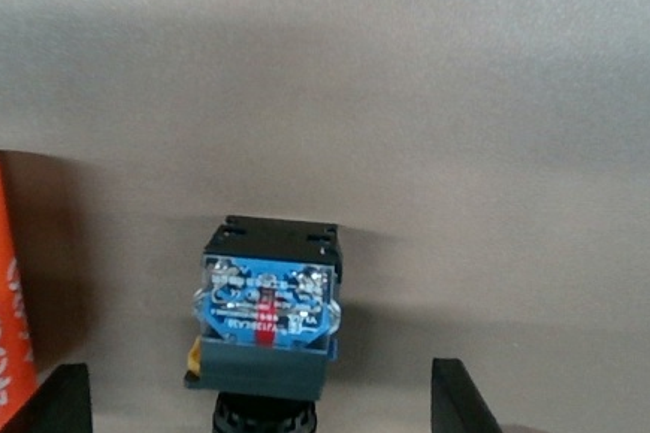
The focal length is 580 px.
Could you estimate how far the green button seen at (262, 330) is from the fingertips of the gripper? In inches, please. Close to 1.1in.
